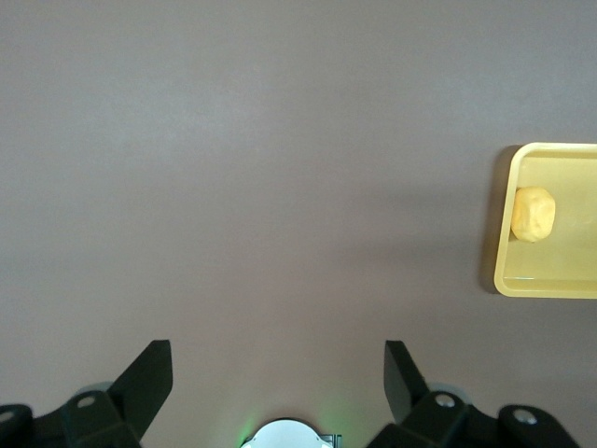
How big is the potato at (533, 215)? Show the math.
Real size ≈ 8.7 cm
Opposite edges: (530, 241), (537, 187)
Apparent size = √((537 − 530)² + (241 − 187)²) = 54 px
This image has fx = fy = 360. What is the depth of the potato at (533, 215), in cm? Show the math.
Depth = focal length × real size / apparent size = 360 × 8.7 / 54 = 58.0 cm
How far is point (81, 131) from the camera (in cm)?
61.0
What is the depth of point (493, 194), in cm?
61.2
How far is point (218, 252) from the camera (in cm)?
64.8
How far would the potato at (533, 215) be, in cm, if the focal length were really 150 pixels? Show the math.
Depth = focal length × real size / apparent size = 150 × 8.7 / 54 = 24.2 cm
